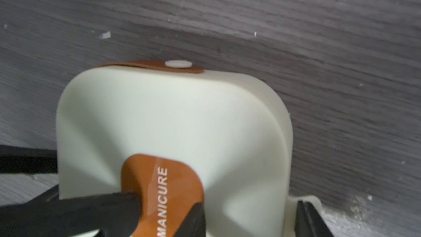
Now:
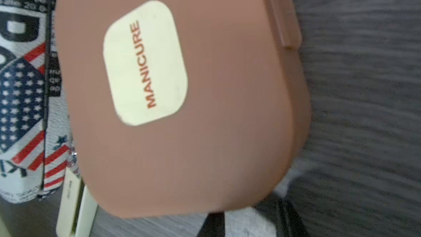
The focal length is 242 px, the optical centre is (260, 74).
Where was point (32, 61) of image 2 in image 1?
out of view
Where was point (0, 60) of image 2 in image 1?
out of view
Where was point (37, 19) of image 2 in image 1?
out of view
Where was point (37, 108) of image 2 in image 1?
out of view
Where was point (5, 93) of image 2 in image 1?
out of view
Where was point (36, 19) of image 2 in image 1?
out of view
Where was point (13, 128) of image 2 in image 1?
out of view
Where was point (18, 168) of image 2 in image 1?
out of view
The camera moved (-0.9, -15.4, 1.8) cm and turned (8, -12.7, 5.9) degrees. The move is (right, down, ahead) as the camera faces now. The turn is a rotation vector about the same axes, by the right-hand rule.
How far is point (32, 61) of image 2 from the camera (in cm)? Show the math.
Same point in image 1: out of view, so can't triangulate
Depth ≈ 12.4 cm
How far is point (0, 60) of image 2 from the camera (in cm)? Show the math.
Same point in image 1: out of view, so can't triangulate
Depth ≈ 12.1 cm
